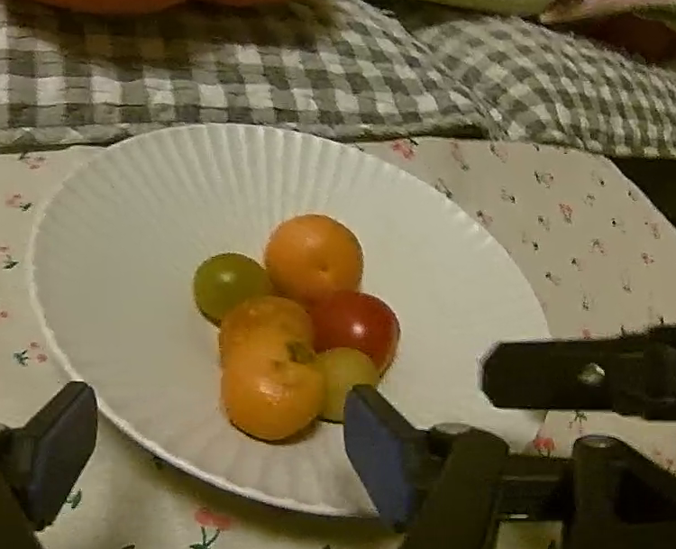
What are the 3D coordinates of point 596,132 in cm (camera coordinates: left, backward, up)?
(-23.3, -55.9, 12.2)

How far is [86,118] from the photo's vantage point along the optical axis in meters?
0.330

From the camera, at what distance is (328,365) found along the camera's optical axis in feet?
0.770

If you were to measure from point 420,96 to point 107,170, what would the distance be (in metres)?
0.249

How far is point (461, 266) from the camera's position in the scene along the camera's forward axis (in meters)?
0.319

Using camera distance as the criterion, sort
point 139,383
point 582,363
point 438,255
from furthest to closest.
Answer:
point 438,255 → point 139,383 → point 582,363

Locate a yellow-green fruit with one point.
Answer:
[351, 369]

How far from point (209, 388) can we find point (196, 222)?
91 mm

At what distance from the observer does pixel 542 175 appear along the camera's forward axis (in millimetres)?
468

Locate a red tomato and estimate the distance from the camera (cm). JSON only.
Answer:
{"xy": [356, 323], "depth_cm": 26.2}

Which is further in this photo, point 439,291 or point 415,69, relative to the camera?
point 415,69

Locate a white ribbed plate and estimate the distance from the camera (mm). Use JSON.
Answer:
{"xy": [139, 247], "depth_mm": 270}

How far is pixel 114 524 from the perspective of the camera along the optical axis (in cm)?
19.7

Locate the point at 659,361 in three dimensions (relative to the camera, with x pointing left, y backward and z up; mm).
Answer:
(-63, -120, -17)

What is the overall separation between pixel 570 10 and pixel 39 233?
60.4 centimetres

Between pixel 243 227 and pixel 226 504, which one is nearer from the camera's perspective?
pixel 226 504

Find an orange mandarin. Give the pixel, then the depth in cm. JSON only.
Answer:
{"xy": [271, 390], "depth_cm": 21.0}

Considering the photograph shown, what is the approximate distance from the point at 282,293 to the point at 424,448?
0.177 m

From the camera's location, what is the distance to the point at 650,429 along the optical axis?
12.48 inches

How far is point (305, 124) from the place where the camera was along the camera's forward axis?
15.64 inches

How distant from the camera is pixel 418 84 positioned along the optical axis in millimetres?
457
